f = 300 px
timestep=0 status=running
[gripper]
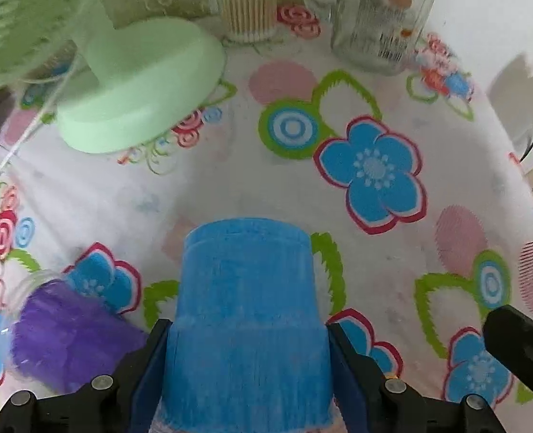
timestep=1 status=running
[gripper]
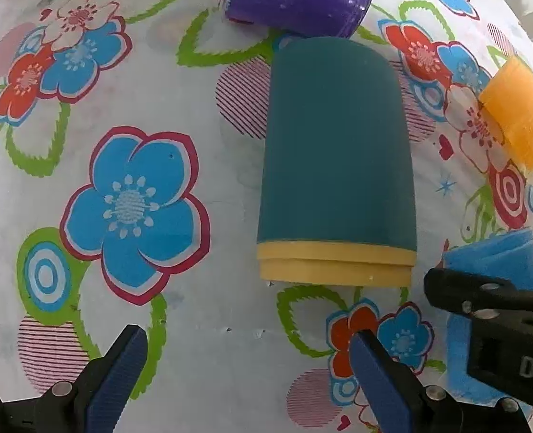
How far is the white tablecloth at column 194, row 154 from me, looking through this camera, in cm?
15.1 cm.

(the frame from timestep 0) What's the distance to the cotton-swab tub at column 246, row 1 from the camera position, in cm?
21.1 cm.

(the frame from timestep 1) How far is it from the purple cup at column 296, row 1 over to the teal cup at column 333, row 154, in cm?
9.9 cm.

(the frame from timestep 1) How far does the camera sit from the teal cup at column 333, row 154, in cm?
10.0 cm.

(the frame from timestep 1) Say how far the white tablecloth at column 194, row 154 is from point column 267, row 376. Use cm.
12.3 cm.

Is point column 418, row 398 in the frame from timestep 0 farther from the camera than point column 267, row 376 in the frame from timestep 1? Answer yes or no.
No.

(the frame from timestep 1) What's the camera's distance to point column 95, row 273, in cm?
13.6 cm.

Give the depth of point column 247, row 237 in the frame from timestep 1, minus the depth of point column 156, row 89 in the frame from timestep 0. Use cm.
-6.9 cm.

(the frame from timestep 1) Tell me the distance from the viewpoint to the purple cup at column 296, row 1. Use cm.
12.7 cm.

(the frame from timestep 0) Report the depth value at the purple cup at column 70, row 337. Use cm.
11.5 cm.

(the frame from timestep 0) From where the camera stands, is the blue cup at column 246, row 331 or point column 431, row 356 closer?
The blue cup at column 246, row 331.

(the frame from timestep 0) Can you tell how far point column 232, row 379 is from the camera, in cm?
7.4 cm.

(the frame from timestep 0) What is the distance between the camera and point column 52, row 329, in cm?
11.2 cm.

